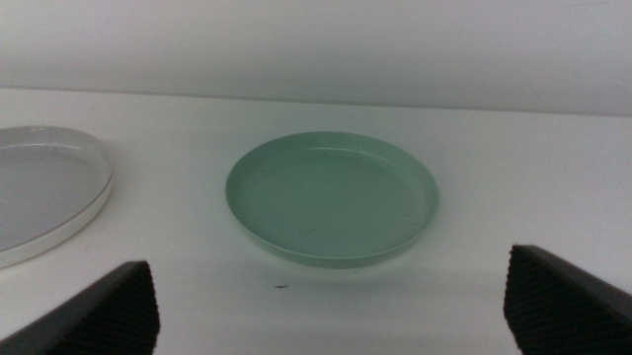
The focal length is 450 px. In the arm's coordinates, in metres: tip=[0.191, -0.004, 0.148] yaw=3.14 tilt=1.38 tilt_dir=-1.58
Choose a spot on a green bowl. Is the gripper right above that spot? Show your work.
Green bowl: at (332, 195)
Going straight down, the gripper lands: below the image
Offset right in the image: about 0.017 m
Offset up in the image: about 0.266 m
Image right, in the arm's axes = (cos(yaw), sin(yaw)) = (cos(3.14), sin(3.14)) = (-1.000, 0.002)
Image up, in the arm's axes = (-sin(yaw), cos(yaw)) = (-0.002, -1.000)
Move = offset right * image right + offset up * image up = 0.017 * (-1.000, 0.002) + 0.266 * (-0.002, -1.000) = (-0.018, -0.266) m
Goal = tip + move = (0.191, -0.004) + (-0.018, -0.266) = (0.173, -0.270) m
Distance to move = sqrt((-0.018)^2 + (-0.266)^2) = 0.267 m
Lined up (within 0.02 m)? 0.267 >= 0.02, so no
